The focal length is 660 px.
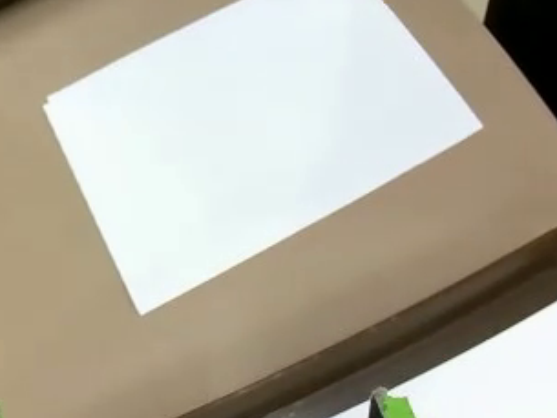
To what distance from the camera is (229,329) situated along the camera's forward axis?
1.477 ft

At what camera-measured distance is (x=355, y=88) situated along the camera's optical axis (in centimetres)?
51.8

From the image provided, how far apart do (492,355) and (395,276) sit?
0.288 ft

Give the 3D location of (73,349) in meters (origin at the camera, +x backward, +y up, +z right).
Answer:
(-0.451, -0.102, -0.146)

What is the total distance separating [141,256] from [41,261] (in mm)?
81

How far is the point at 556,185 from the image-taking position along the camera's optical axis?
0.476 meters

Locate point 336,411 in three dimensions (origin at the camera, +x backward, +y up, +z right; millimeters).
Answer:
(-418, -132, 41)

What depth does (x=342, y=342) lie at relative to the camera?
440 mm

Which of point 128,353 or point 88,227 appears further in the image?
point 88,227

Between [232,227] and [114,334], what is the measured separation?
0.381 ft

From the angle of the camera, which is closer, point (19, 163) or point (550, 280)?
point (550, 280)

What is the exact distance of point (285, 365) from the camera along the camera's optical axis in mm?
438

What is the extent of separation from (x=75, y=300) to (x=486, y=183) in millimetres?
318

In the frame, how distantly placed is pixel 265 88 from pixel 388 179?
0.124 m

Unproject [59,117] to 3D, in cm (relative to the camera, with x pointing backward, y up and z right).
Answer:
(-52.6, 7.7, -18.2)

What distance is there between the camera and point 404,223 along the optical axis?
47.2cm

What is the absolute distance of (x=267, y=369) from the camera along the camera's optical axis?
0.438 m

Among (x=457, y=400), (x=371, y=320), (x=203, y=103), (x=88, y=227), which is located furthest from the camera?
(x=203, y=103)

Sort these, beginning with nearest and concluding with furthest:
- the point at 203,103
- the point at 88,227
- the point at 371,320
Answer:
the point at 371,320
the point at 88,227
the point at 203,103

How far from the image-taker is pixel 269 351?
1.452 ft

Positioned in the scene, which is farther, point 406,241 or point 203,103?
point 203,103

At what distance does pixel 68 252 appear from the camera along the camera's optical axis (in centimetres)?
47.9

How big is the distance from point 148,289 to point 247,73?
19.3 centimetres
